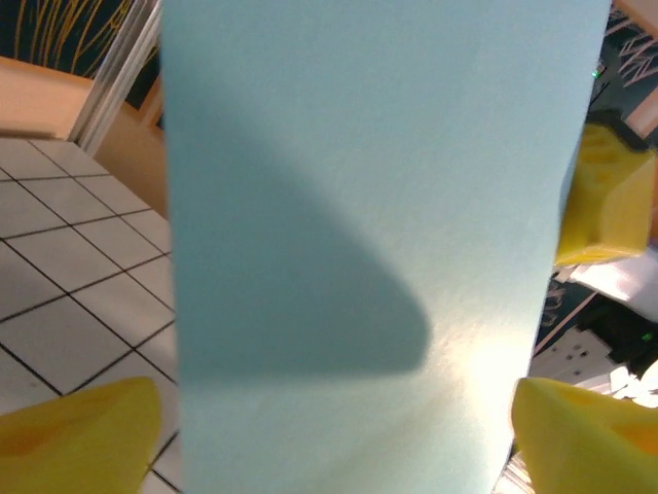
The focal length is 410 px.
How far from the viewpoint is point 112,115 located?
2.623 feet

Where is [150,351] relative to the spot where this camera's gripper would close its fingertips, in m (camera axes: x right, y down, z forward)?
(-0.212, 0.087, 0.388)

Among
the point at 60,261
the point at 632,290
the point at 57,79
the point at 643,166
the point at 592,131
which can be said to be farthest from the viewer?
the point at 57,79

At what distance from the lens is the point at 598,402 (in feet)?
0.251

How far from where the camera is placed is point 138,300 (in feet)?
1.760

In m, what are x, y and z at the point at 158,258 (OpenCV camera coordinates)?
(-0.267, 0.015, 0.643)

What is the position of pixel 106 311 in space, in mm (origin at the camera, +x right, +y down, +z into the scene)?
(-265, 74, 485)

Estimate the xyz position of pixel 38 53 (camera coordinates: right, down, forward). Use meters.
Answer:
(-0.449, -0.305, 0.627)

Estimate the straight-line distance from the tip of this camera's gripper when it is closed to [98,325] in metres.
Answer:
0.454

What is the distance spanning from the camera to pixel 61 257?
505 millimetres

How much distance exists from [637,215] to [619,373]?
14.08 inches

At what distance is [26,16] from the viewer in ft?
1.891

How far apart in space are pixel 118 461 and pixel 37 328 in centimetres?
42.2

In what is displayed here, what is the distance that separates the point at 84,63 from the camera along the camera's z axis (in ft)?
2.342

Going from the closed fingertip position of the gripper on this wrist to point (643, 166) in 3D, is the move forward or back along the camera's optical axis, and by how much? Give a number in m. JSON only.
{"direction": "forward", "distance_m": 0.030}

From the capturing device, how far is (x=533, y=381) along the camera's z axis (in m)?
0.086

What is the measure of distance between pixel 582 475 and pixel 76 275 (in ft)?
1.837

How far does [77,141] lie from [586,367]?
0.913 metres

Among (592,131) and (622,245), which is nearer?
(622,245)

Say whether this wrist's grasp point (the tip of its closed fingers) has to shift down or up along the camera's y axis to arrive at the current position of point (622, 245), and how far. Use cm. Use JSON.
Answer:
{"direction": "up", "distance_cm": 3.5}

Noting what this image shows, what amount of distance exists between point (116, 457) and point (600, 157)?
0.155 meters

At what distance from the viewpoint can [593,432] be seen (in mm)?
66

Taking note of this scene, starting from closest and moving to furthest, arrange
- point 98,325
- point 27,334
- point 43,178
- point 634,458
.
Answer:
point 634,458, point 27,334, point 98,325, point 43,178

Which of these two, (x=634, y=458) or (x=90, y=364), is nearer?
(x=634, y=458)

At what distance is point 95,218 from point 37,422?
62.8 centimetres

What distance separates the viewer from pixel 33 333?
40.1 centimetres

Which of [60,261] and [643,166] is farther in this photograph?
[60,261]
